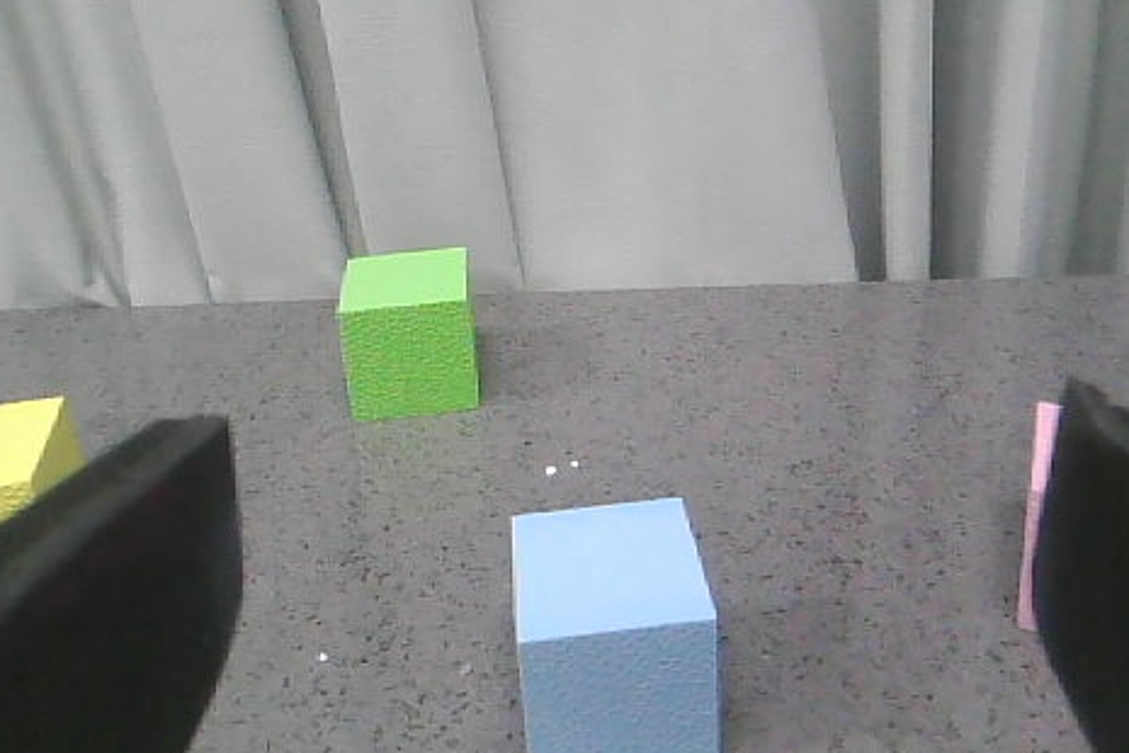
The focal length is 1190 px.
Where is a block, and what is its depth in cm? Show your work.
Pixel: (613, 603)
Opposite edges: (518, 653), (713, 635)
Span in pixels = √((713 - 518)² + (653 - 635)²) = 196 px
Physical span ≈ 5.8 cm
Depth = focal length × physical span / span in pixels = 1190 × 5.8 / 196 = 35.2 cm
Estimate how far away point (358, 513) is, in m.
0.511
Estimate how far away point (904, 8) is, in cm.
64.1
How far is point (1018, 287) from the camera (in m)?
0.679
